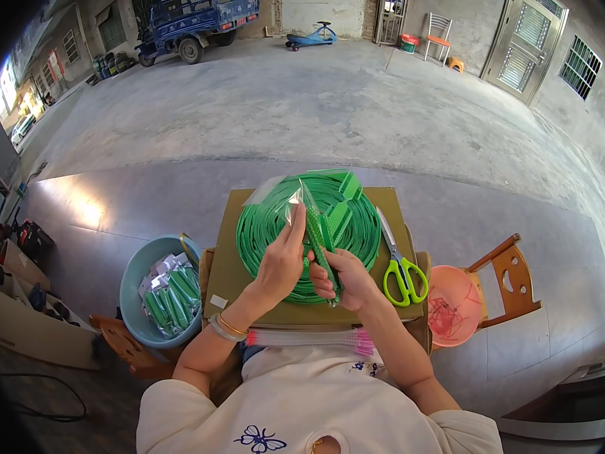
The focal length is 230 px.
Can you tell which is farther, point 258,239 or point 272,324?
point 258,239

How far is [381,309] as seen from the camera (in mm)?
293

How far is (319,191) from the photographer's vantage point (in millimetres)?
531

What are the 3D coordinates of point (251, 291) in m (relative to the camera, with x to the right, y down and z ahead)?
(-0.072, 0.090, 0.310)

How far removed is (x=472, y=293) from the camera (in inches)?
21.93

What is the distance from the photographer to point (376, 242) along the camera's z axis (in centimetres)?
44.4

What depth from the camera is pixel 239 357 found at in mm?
431

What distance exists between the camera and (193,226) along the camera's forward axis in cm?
109.1

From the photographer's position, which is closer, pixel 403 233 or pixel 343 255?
pixel 343 255

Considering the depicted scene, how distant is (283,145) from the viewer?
1.435 metres

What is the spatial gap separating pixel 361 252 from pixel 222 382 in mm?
370

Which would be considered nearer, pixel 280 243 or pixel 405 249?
pixel 280 243

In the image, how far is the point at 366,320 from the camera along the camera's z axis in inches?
12.07

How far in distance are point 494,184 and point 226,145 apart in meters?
1.916

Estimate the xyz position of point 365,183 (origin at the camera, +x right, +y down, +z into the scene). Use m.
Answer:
(0.340, -0.237, 1.218)

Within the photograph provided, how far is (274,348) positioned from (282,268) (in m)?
0.209

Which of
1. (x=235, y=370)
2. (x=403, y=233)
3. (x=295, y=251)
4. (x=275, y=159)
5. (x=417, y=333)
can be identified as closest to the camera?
(x=295, y=251)

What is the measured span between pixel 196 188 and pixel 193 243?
730 mm

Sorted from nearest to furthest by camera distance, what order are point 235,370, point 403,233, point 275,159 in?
point 235,370
point 403,233
point 275,159

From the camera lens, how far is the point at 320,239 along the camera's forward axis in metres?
0.331

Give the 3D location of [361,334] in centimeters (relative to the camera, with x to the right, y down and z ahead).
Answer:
(10.7, 19.9, 38.8)

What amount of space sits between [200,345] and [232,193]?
41.8cm

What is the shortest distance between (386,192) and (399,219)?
88mm
